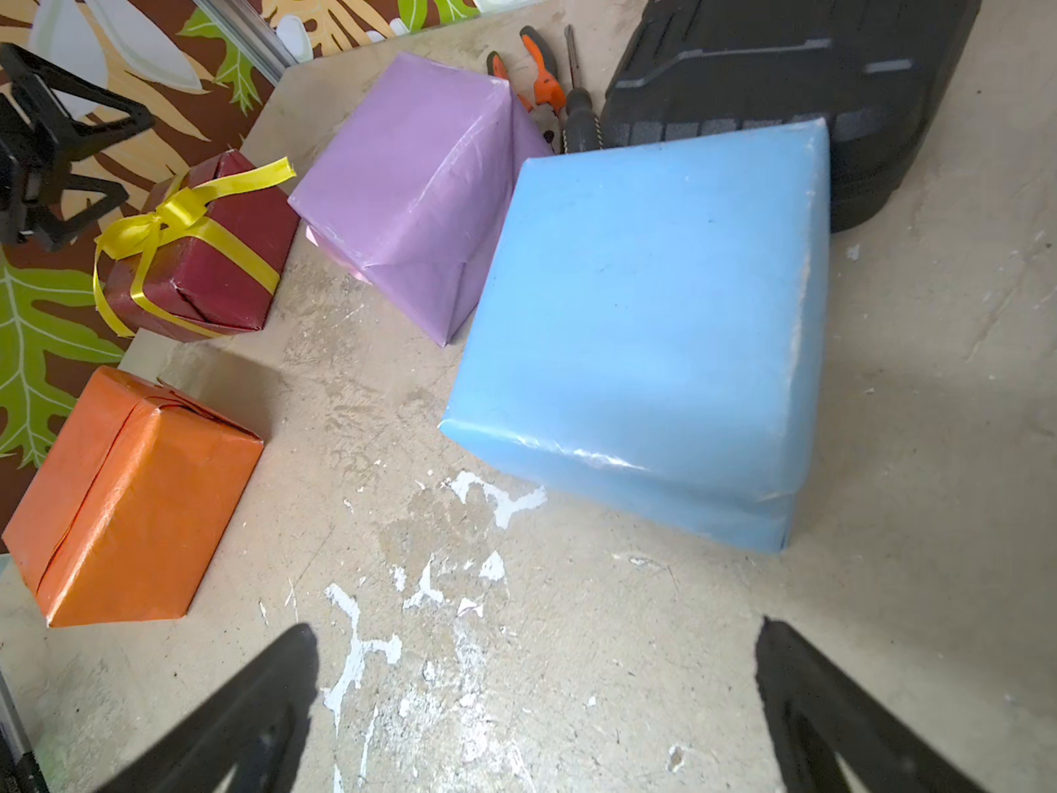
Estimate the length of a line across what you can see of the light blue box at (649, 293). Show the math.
Actual size ≈ 13.3 cm
Edge pixels: (498, 247), (822, 346)
Size in the image = √((822 - 498)² + (346 - 247)²) = 339 px
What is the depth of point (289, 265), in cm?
43.3
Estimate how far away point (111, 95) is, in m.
0.336
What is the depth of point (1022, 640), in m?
0.149
